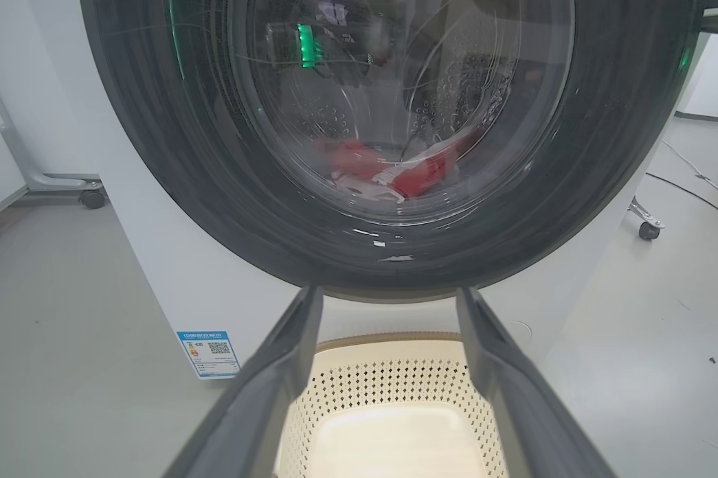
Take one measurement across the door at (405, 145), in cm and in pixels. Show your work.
True size ≈ 41.5 cm
Endpoints: (133, 145), (652, 145)
Apparent size = 652 - 133 = 519 px
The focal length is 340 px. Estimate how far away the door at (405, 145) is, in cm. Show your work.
Distance = focal length · true size / apparent size = 340 · 41.5 / 519 = 27.2 cm
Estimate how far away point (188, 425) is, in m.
0.442
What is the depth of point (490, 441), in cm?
40.4
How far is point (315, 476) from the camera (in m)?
0.398
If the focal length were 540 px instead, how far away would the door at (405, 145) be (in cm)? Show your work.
Distance = focal length · true size / apparent size = 540 · 41.5 / 519 = 43.2 cm
